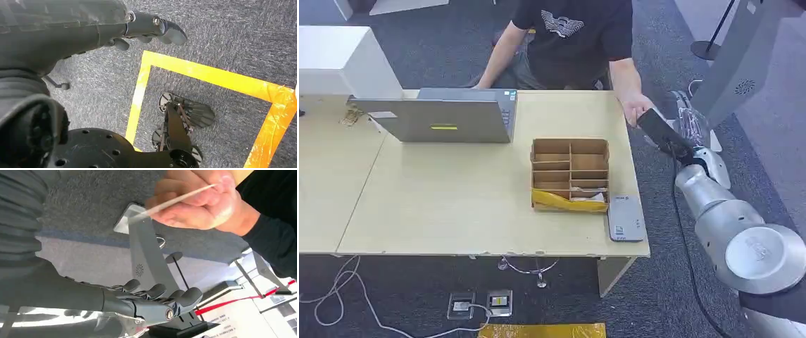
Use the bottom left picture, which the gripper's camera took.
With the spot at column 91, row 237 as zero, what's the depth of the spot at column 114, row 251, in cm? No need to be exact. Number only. 33
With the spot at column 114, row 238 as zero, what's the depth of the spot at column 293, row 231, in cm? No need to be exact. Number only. -118
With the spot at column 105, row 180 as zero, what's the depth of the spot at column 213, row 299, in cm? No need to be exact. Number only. 425
